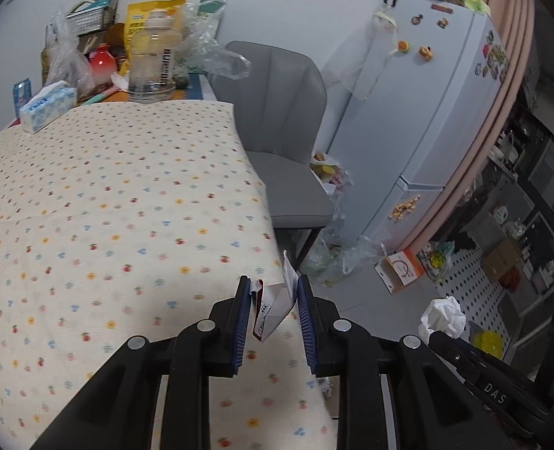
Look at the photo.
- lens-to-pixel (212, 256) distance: 205 millimetres
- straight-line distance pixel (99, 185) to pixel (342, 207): 1164 millimetres
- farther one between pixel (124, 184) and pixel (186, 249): pixel (124, 184)
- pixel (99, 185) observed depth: 220 millimetres
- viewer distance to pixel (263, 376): 144 millimetres
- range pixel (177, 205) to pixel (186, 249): 61 millimetres
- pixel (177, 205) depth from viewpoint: 236 millimetres
